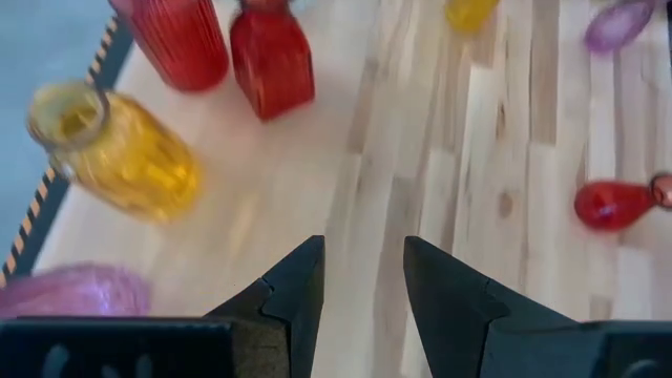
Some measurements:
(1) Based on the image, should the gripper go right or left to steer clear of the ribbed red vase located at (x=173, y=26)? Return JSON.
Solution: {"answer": "right"}
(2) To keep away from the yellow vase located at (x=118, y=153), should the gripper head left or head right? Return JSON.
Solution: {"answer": "right"}
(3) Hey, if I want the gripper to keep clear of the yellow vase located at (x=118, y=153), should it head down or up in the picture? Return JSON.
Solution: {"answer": "down"}
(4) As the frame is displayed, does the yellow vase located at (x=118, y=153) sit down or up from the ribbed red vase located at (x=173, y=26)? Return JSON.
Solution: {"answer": "down"}
